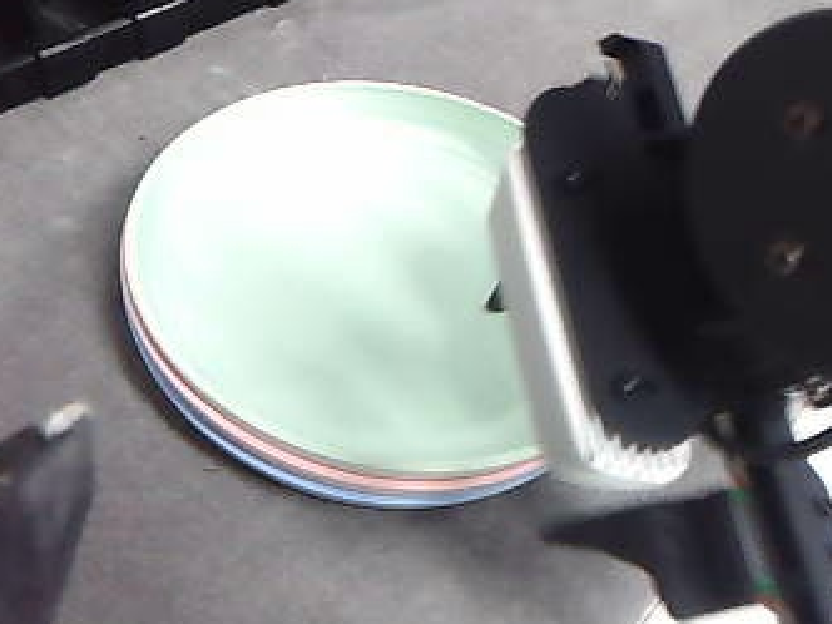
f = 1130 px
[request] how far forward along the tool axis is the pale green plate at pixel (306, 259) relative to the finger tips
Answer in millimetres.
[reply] 315 millimetres
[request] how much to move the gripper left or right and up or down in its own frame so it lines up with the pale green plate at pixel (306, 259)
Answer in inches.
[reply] left: 3.5 inches / down: 5.0 inches
